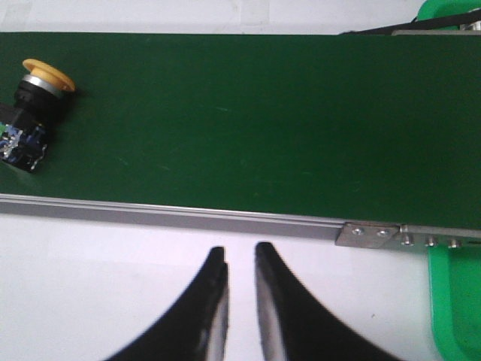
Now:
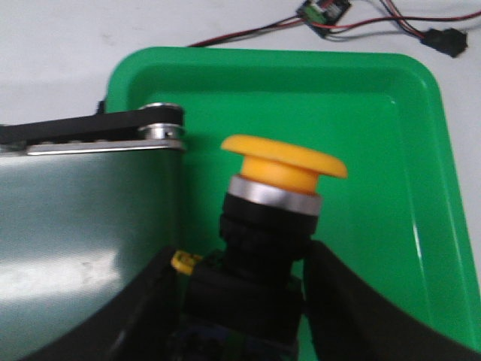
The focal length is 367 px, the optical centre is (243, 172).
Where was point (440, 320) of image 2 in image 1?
out of view
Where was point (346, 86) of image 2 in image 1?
out of view
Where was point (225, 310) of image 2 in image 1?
moved
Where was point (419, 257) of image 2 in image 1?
out of view
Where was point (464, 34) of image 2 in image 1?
out of view
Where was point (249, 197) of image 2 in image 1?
moved
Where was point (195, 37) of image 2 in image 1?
out of view
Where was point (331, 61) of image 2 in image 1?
out of view
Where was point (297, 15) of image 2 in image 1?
out of view
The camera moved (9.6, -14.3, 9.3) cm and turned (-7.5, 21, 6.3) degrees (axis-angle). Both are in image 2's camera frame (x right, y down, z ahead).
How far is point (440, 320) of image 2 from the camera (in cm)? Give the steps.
Match in image 1: out of view, so can't triangulate
Estimated depth: about 29.0 cm
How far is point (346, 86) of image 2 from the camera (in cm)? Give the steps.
Match in image 1: out of view, so can't triangulate
Estimated depth: about 32.3 cm
